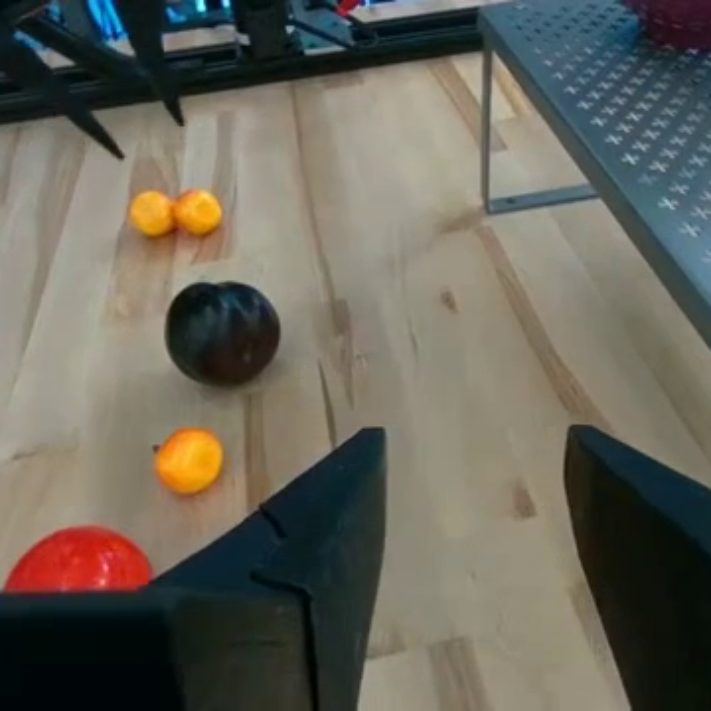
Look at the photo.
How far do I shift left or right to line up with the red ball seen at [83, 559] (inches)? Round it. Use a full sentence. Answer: The sideways correction needed to align the end effector with the red ball seen at [83, 559] is 6 in to the left.
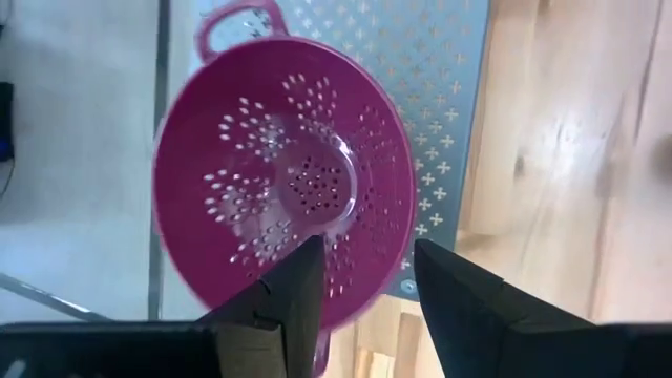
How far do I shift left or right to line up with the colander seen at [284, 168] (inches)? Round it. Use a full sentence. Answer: The sideways correction needed to align the end effector with the colander seen at [284, 168] is 2 in to the left.
